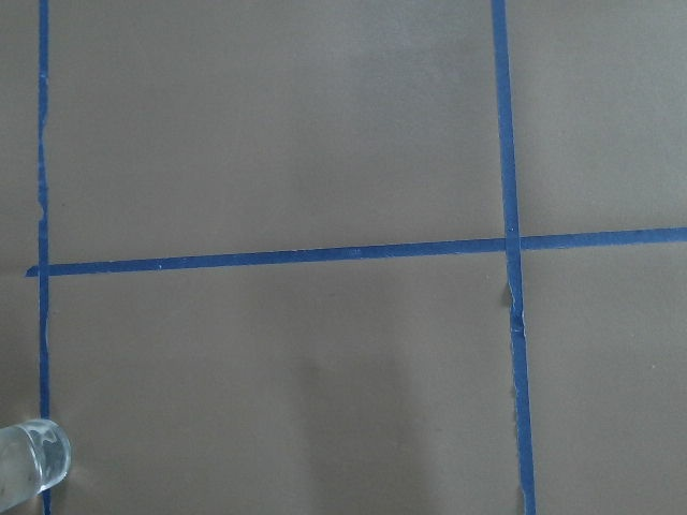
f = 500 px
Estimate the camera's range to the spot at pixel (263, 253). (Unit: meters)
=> 0.410 meters
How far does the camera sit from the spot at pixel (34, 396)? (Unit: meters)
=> 0.438 meters
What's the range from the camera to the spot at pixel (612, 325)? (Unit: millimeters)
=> 364 millimeters
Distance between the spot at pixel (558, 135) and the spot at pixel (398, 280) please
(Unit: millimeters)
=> 163 millimeters
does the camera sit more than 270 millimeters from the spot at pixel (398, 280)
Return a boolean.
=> True
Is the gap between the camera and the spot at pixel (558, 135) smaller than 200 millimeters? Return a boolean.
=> False
